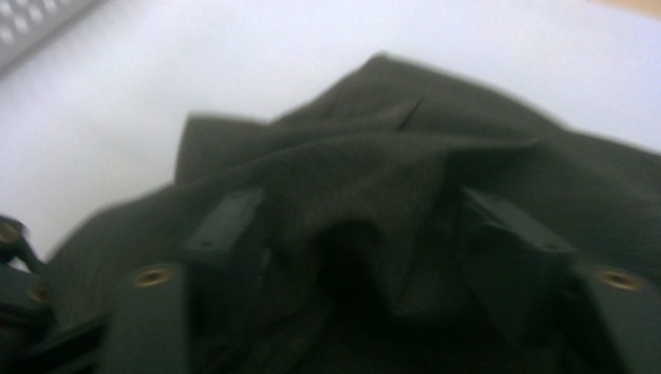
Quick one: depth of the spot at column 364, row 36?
309 mm
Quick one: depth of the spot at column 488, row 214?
85 mm
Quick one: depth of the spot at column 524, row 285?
72 mm
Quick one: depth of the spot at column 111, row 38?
320 mm
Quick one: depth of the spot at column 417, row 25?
312 mm
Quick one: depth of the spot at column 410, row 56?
295 mm
